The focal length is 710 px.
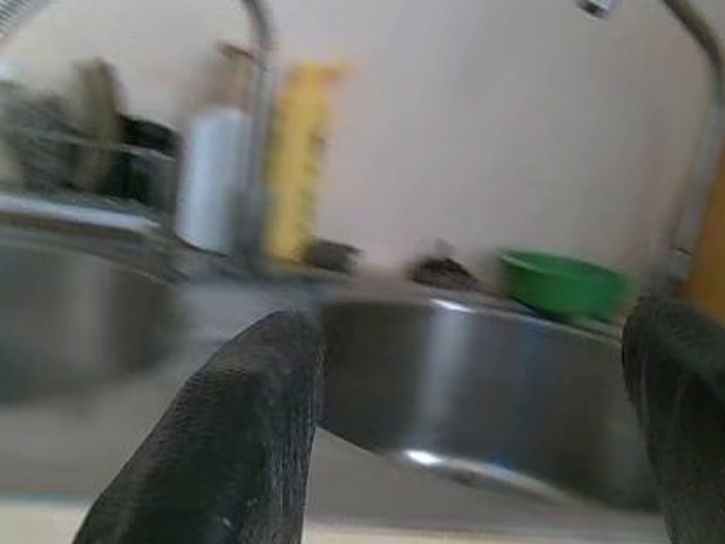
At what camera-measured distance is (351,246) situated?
0.758m

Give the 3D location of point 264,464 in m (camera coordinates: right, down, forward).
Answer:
(-0.009, 0.018, 0.065)

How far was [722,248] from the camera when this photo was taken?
72.5 cm

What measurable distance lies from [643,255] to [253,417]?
0.839 metres

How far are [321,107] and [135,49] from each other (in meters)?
0.187

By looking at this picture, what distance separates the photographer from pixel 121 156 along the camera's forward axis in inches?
26.30

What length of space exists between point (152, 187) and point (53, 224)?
0.093 m

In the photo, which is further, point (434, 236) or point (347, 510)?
point (434, 236)

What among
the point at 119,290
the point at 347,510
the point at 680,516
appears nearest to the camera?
the point at 680,516

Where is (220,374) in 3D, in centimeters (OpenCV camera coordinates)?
(-1.5, 1.1, 7.6)

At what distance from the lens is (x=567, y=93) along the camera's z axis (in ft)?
2.576

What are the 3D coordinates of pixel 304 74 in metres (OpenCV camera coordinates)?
(-0.056, -0.193, 0.699)

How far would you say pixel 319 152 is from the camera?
727mm

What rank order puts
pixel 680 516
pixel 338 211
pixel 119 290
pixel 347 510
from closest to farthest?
pixel 680 516 → pixel 347 510 → pixel 119 290 → pixel 338 211

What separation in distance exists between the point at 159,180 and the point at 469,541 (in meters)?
0.514

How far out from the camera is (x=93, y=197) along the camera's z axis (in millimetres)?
673

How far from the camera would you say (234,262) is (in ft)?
2.073

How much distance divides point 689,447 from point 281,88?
26.11 inches

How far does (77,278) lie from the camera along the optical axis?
63.2 cm

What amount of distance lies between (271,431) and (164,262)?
1.985 feet

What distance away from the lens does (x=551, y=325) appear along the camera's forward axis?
2.266 ft

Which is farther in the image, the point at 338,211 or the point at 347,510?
the point at 338,211

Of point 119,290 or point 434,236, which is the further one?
point 434,236
